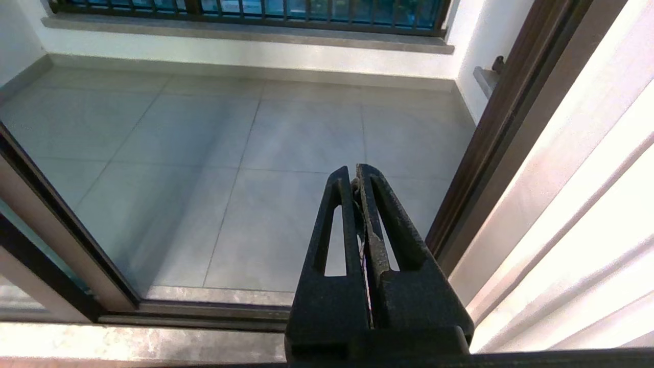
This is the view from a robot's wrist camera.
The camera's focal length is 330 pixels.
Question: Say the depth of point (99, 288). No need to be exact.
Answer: 3 feet.

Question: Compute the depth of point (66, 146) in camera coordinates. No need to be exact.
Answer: 5 feet.

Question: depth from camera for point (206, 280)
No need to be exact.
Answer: 4 feet.

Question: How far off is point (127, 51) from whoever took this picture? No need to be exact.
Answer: 6 feet.

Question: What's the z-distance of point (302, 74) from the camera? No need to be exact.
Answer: 7 feet.

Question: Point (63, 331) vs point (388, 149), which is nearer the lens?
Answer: Point (63, 331).

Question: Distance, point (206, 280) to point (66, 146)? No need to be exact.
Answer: 3 feet.

